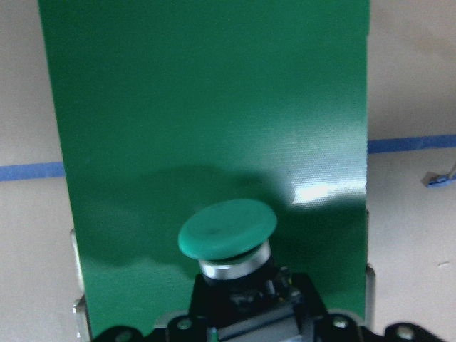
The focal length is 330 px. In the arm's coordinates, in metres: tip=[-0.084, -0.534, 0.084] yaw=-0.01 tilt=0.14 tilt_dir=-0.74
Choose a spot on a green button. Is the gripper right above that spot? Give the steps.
Green button: pixel (224, 231)
Spot straight below the gripper: (255, 290)
Offset right in the picture ≈ -0.015 m
Offset up in the picture ≈ 0.036 m
Picture right, in the arm's axes = (cos(yaw), sin(yaw)) = (cos(-0.01), sin(-0.01)) = (1.000, -0.010)
Picture up, in the arm's axes = (-sin(yaw), cos(yaw)) = (0.010, 1.000)
Move = offset right × picture right + offset up × picture up = -0.015 × (1.000, -0.010) + 0.036 × (0.010, 1.000) = (-0.015, 0.036) m
Goal = tip + move = (-0.084, -0.534) + (-0.015, 0.036) = (-0.099, -0.498) m
Length of the move = √((-0.015)² + 0.036²) = 0.039 m
Lined up (within 0.02 m)? 0.039 ≥ 0.02, so no
